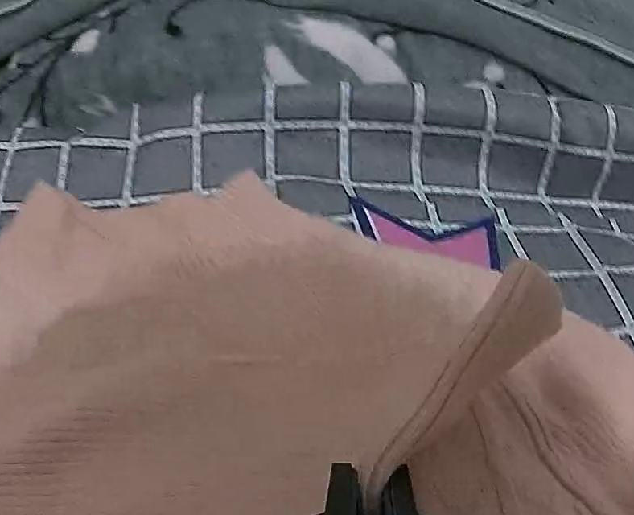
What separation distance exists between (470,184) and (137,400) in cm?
22.9

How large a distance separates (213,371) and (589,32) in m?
0.340

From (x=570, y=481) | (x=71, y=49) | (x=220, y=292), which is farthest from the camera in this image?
(x=71, y=49)

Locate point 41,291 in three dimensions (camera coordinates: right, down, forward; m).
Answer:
(-0.117, 0.009, 0.188)

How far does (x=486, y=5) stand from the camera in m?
0.299

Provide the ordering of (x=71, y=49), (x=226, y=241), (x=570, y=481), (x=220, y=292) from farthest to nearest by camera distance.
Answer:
(x=71, y=49)
(x=226, y=241)
(x=220, y=292)
(x=570, y=481)

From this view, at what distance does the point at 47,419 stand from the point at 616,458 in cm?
19.7

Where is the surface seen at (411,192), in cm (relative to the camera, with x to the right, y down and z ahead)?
(5.3, -3.8, 28.1)

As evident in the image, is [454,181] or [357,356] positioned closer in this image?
[357,356]

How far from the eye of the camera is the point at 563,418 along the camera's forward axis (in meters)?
0.158

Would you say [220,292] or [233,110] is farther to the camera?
[233,110]

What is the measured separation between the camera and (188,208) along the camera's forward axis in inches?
9.15

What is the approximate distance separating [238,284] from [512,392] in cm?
11.3

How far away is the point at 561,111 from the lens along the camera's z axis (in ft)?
0.907

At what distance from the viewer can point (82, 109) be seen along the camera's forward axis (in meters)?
0.285

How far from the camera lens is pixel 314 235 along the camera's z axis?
0.724ft

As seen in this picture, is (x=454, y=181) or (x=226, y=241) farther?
(x=454, y=181)

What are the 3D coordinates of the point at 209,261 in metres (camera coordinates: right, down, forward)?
(-0.044, 0.001, 0.203)

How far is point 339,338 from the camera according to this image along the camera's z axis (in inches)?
6.96

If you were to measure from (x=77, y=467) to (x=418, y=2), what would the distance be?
0.320m

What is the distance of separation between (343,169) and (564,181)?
0.470 feet

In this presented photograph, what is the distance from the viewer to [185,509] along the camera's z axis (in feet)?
0.386

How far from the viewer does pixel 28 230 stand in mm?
210
